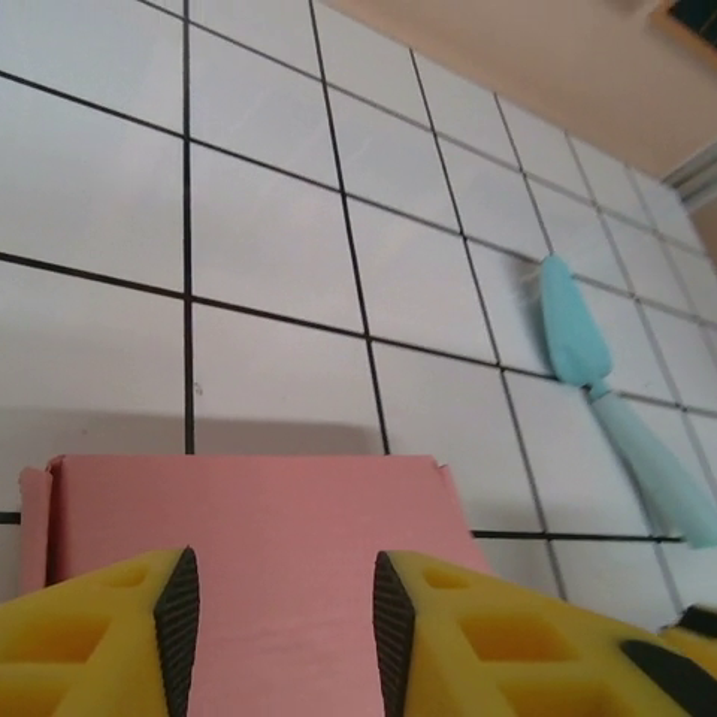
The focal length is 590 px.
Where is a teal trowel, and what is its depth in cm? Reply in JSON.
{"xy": [577, 350], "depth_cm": 38.6}
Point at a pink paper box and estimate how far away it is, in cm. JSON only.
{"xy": [286, 534], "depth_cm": 19.3}
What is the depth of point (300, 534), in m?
0.196
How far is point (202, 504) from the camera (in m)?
0.184
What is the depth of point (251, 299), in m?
0.281
